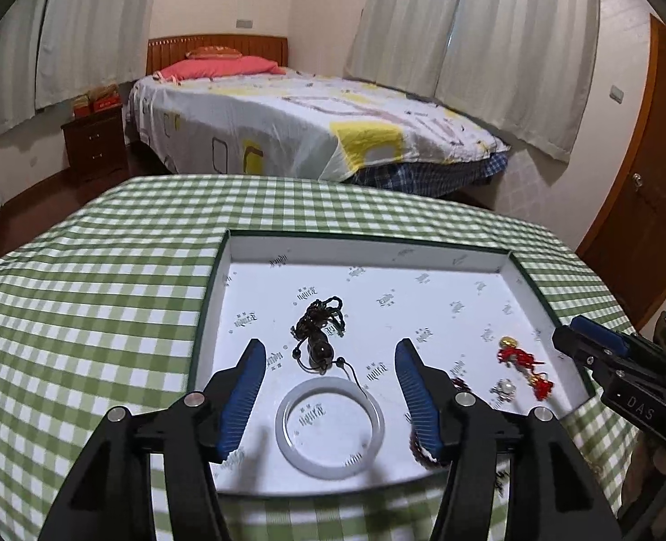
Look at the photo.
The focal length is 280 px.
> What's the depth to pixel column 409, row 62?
Around 140.1 cm
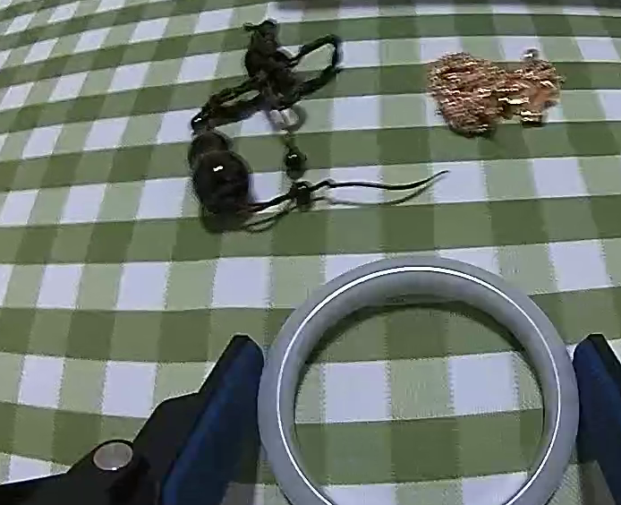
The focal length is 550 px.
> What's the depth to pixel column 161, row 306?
Around 14.1 cm
